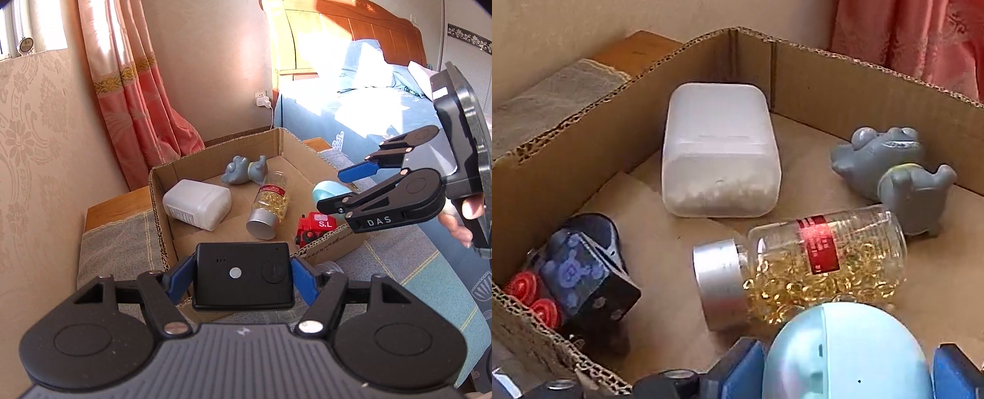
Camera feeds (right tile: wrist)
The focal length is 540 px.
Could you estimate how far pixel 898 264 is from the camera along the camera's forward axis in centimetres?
22.8

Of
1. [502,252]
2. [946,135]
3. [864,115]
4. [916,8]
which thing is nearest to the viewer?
[502,252]

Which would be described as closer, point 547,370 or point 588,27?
point 547,370

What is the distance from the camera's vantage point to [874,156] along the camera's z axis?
29.4 cm

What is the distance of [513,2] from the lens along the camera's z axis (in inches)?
16.50

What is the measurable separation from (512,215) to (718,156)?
0.116 metres

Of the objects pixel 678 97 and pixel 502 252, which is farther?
pixel 678 97

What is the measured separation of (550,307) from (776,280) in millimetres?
100

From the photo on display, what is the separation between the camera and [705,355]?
24.6cm

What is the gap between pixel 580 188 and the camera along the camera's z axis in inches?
12.38

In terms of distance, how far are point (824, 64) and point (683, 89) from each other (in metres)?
0.092

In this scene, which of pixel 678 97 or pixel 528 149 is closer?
pixel 528 149

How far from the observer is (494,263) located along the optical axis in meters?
0.274

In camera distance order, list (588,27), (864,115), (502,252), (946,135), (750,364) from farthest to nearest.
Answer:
(588,27) > (864,115) > (946,135) > (502,252) > (750,364)

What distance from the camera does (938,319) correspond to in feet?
0.830

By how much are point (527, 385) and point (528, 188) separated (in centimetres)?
10.2

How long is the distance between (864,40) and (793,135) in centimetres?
54.7

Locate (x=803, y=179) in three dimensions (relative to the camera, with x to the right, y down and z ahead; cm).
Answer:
(4.0, -1.2, 33.6)

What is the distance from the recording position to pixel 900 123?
12.92 inches

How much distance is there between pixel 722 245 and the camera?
0.235 metres

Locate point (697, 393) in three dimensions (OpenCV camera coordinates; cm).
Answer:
(-0.9, 3.7, 10.2)

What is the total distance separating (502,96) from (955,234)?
0.392 metres

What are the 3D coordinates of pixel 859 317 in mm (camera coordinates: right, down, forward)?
(30, 29, 130)
